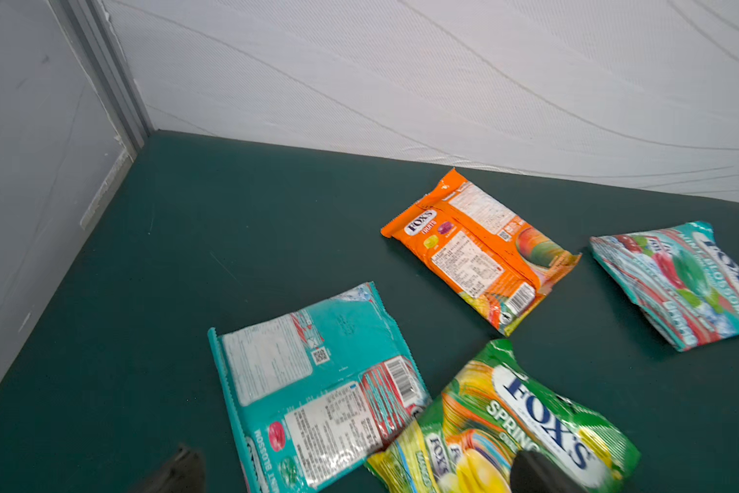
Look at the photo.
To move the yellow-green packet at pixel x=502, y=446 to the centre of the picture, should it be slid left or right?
Left.
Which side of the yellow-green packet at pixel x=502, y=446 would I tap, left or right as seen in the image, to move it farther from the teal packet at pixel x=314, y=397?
Left.
